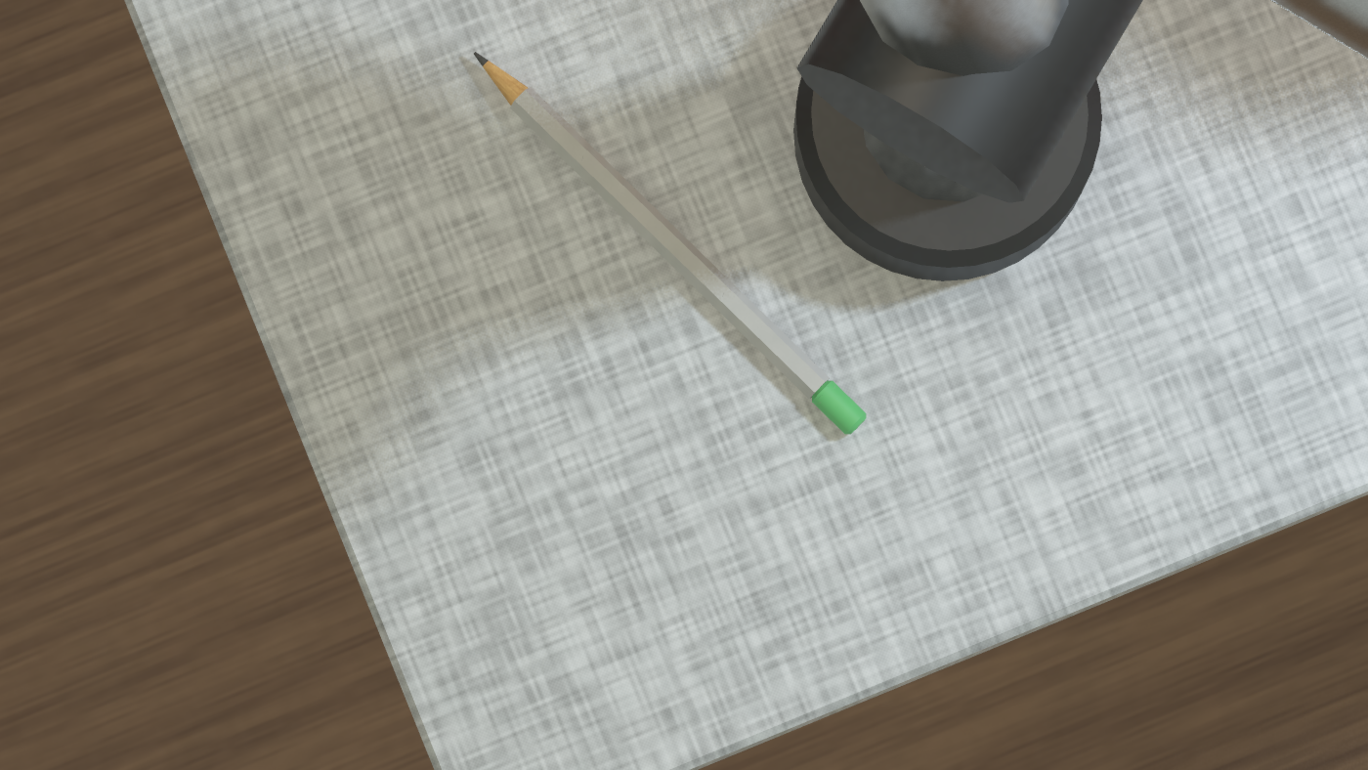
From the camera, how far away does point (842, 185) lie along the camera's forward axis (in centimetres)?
131.2

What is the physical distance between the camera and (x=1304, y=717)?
80.94 inches

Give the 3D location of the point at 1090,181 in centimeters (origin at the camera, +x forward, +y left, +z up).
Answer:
(134.8, -11.1, 5.5)

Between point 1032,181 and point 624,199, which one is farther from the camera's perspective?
point 624,199

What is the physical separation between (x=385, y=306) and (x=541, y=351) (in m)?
0.044

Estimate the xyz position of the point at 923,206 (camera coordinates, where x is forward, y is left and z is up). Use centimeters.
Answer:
(131.2, -6.4, 4.7)

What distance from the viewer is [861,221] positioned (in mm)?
1312

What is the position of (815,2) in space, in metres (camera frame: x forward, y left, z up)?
(1.353, -0.036, 0.105)

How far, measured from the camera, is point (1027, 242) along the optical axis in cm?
131.4

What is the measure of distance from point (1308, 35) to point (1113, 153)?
0.206 feet

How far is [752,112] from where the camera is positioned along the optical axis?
1.350 m

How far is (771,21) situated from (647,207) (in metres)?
0.063

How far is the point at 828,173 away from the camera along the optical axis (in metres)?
1.313

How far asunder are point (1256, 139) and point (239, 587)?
2.639ft

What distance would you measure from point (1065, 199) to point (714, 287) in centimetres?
9.8

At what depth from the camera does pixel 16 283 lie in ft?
6.811

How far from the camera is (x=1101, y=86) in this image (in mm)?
1351

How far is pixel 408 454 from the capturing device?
1.339 m

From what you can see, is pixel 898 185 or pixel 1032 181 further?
pixel 898 185

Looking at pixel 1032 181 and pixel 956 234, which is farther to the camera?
pixel 956 234

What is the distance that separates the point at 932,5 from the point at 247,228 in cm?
31.1
